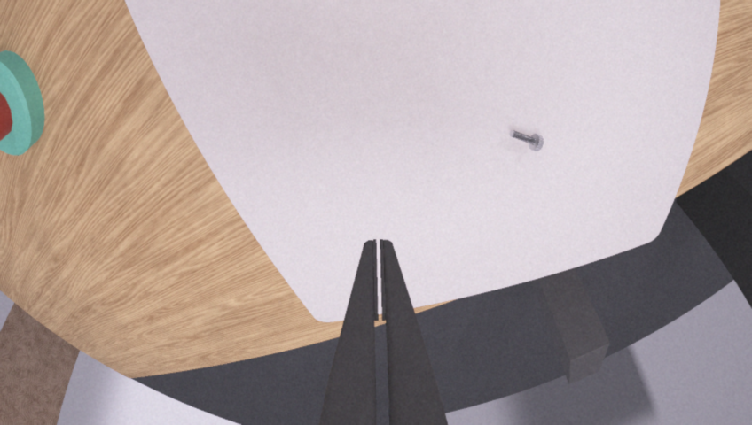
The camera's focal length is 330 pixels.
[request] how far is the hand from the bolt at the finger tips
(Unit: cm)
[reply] 14.4 cm
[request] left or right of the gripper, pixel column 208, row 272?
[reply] Left
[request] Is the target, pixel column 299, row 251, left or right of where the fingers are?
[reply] Left
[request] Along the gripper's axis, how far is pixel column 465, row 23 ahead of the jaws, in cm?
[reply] 10.8 cm
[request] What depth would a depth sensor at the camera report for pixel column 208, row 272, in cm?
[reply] 28.7 cm
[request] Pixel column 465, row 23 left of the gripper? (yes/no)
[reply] No
